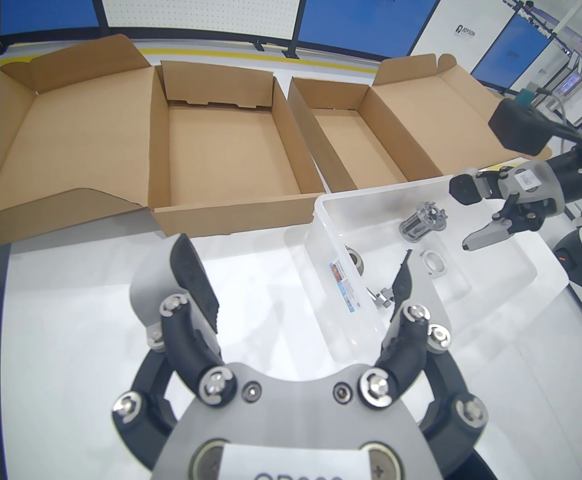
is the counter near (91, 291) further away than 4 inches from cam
Yes
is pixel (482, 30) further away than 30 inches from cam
Yes
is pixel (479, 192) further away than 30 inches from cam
No
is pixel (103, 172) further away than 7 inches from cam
Yes
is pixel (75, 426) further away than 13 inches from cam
No
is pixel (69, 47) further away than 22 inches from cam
No
